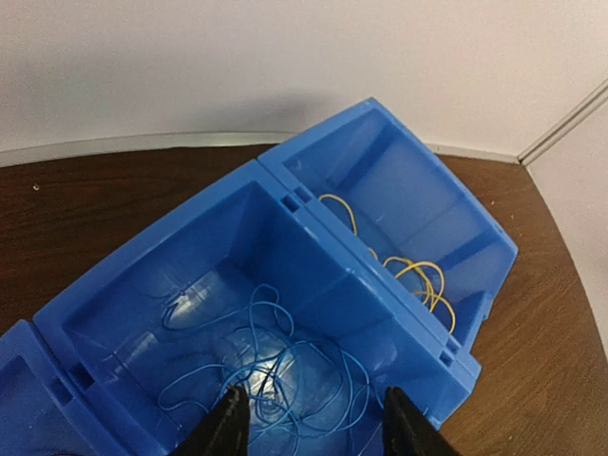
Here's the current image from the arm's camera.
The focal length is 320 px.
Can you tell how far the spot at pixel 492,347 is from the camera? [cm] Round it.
35
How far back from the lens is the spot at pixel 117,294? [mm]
141
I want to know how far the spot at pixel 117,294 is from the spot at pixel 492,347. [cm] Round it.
40
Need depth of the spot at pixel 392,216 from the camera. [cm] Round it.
33
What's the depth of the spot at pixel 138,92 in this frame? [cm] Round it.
26
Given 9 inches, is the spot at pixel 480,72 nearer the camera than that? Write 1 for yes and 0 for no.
0
